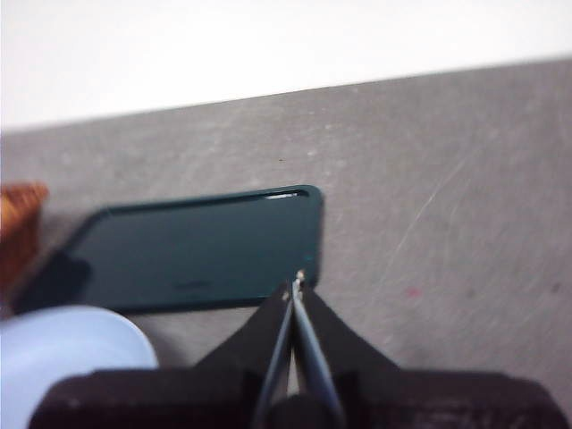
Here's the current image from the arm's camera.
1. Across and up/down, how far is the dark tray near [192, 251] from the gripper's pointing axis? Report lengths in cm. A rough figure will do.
left: 9 and down: 9
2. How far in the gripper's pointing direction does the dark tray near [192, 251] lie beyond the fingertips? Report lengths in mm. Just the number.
219
